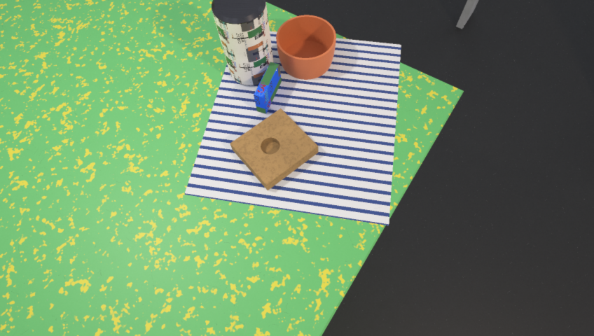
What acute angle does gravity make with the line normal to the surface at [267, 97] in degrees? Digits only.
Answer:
89
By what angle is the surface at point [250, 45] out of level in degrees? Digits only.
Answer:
90
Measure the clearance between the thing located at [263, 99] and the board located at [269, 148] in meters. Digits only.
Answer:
0.015
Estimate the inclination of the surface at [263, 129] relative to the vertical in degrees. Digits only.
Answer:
90
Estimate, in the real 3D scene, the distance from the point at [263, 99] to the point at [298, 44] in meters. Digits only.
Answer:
0.136
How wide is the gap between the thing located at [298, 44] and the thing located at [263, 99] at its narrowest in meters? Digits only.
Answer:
0.013
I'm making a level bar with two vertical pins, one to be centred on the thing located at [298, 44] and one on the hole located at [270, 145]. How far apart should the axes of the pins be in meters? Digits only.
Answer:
0.165
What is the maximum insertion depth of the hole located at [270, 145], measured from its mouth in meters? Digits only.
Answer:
0.010
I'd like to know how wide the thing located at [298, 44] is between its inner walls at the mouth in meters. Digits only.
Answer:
0.078
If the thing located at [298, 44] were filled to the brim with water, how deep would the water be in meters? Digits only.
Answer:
0.043
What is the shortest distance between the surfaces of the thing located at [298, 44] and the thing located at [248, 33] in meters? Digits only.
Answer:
0.008
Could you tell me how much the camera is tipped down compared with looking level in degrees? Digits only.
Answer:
64
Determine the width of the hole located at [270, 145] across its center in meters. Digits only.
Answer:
0.025
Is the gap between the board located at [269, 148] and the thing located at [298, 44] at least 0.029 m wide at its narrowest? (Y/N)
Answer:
Y
